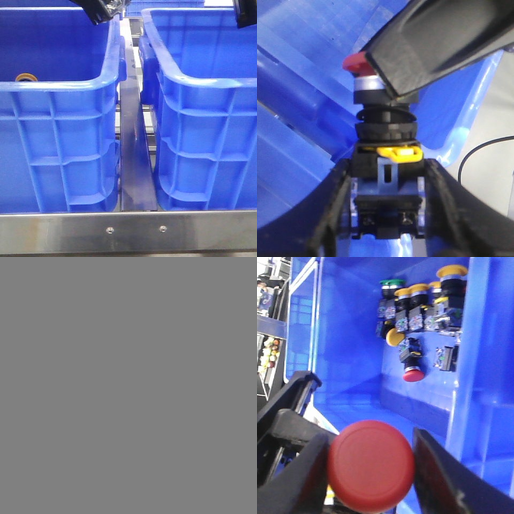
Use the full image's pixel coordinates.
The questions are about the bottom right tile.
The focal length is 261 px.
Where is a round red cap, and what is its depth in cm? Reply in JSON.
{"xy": [372, 465], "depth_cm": 9.9}
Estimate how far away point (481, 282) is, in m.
0.171
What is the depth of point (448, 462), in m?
0.089
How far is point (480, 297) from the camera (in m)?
0.171
